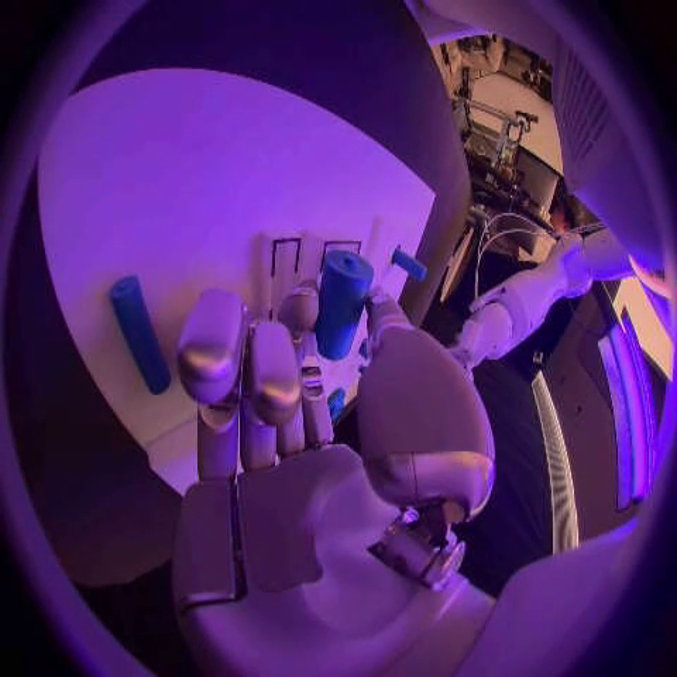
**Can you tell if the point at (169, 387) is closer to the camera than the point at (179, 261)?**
Nope.

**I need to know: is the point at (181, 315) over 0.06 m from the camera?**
Yep.

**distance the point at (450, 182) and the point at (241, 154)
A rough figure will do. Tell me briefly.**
About 0.38 m apart.

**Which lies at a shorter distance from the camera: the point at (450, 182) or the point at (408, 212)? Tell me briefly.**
The point at (408, 212), it seems.

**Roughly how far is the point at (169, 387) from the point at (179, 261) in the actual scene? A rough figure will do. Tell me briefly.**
Around 0.07 m, point to point.

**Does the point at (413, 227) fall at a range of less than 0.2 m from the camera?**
Nope.

